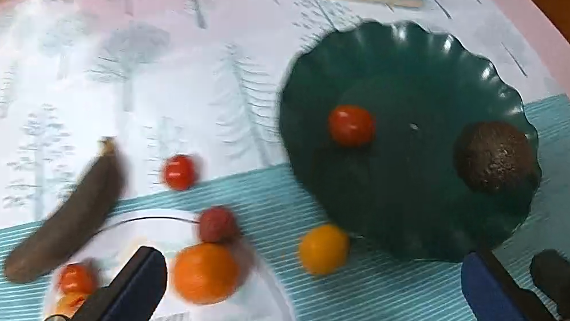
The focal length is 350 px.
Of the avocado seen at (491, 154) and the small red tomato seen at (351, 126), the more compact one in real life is the small red tomato.
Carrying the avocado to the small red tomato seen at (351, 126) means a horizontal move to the left in the frame.
